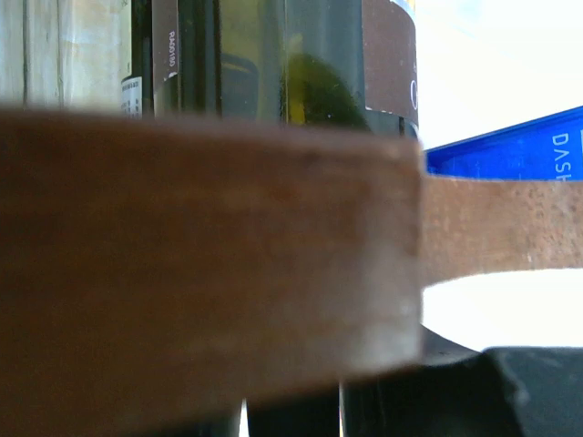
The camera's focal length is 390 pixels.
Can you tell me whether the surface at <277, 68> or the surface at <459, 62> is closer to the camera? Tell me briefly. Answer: The surface at <277, 68> is nearer.
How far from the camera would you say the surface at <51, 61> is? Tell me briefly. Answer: I'd say 24.5cm.
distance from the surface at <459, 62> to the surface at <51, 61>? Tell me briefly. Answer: It comes to 38.1cm.
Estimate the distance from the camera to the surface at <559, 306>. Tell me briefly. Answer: 46.8cm from the camera.
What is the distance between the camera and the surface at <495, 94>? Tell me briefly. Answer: The depth is 44.5cm.
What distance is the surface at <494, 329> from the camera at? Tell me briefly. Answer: Close to 41.5cm.
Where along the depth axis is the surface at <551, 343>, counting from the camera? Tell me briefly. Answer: I'd estimate 45.7cm.
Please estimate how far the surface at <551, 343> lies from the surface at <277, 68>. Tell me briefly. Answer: Best guess: 51.1cm.
